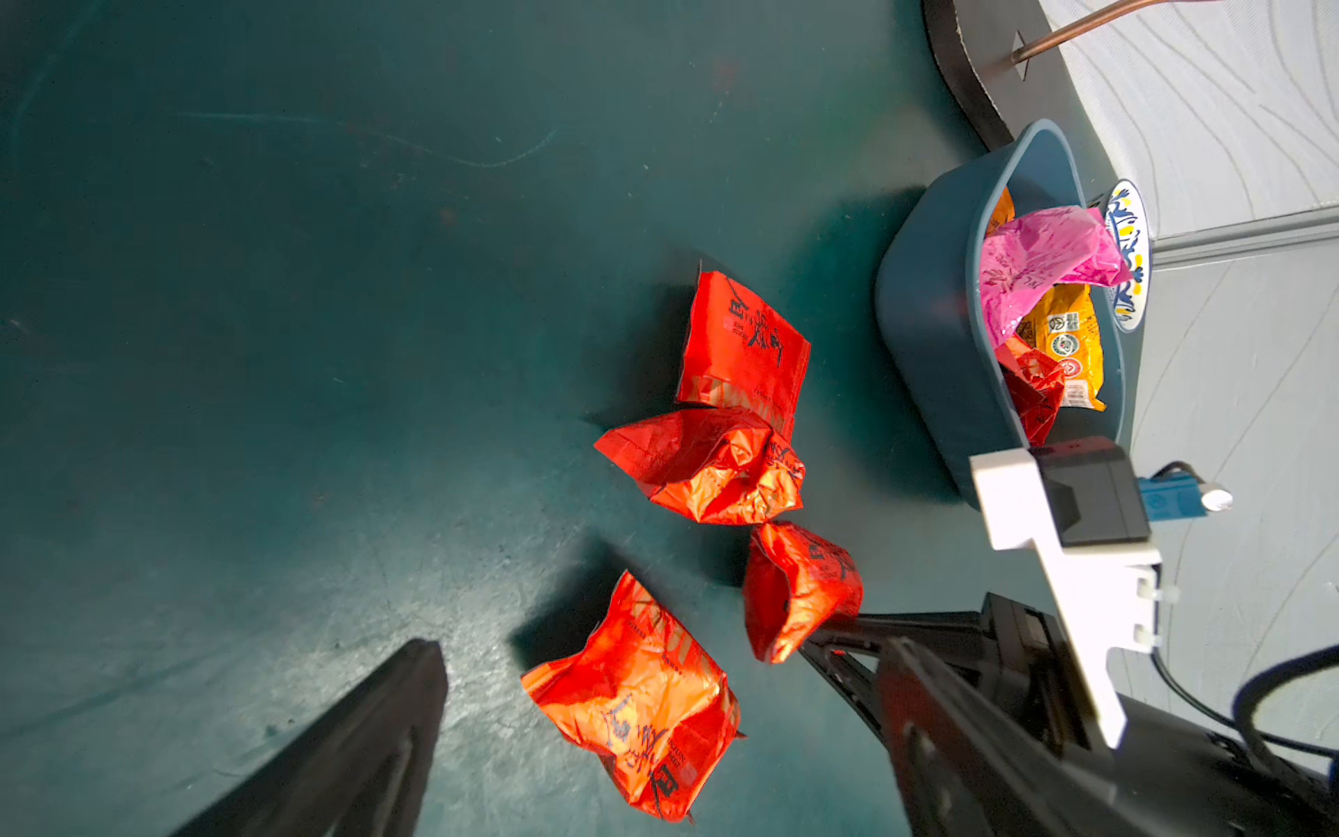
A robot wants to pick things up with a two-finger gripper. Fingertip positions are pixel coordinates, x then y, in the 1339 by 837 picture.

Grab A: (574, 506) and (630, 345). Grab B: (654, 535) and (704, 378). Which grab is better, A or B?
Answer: B

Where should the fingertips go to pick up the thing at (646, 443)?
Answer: [[687, 537], [704, 387]]

